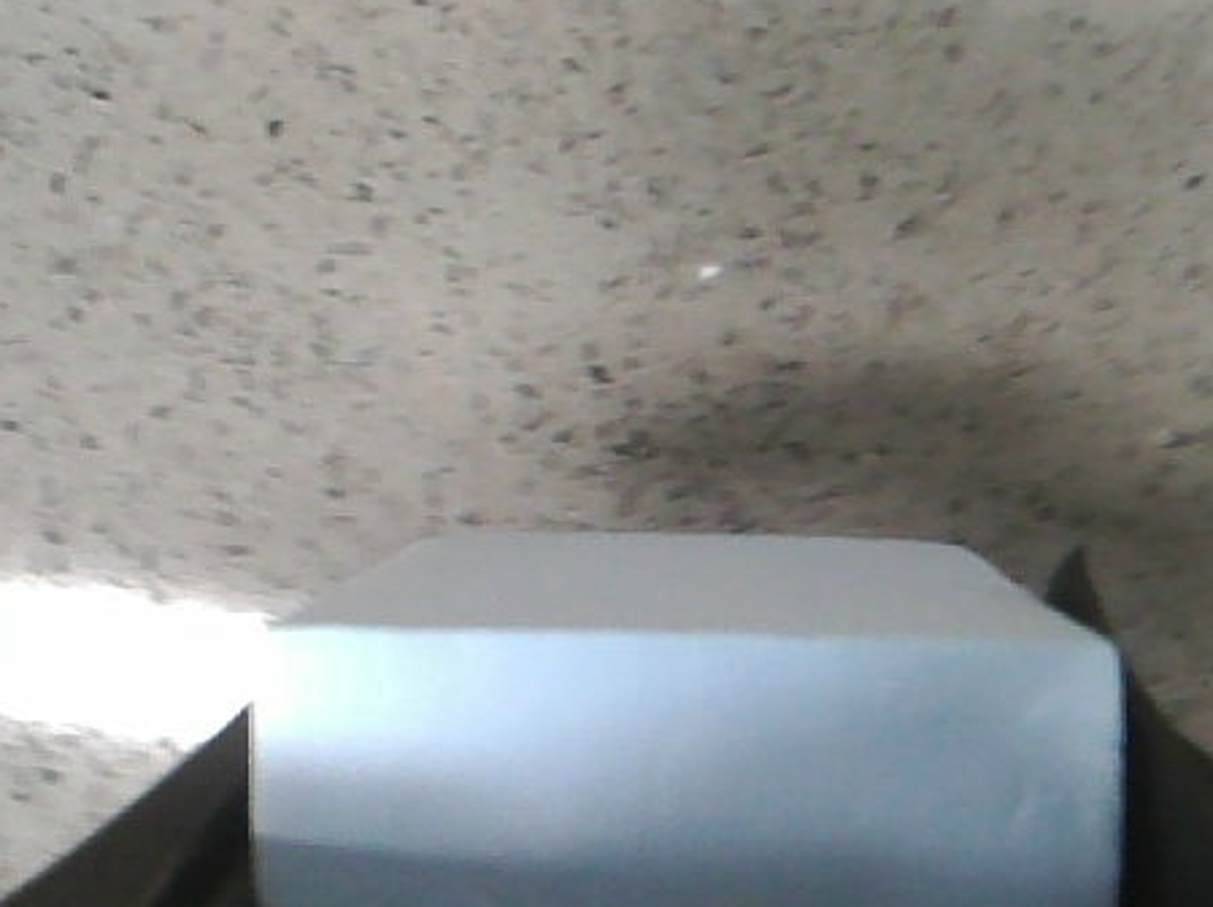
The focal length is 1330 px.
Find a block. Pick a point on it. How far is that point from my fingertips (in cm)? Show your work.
Where the fingertips would meet: pixel (684, 751), depth ≈ 11.7 cm
Block: pixel (609, 797), depth ≈ 9.2 cm
Ahead = object depth − fingertip depth = 9.2 − 11.7 = -2.5 cm
Right of the fingertips ≈ -0.6 cm
Down from the fingertips ≈ -0.4 cm
Straight-line distance = √(ahead² + right² + down²) = √((-2.5)² + (-0.6)² + (-0.4)²) = 2.6 cm
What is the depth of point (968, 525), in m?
0.20
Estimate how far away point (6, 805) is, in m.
0.20
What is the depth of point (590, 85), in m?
0.20
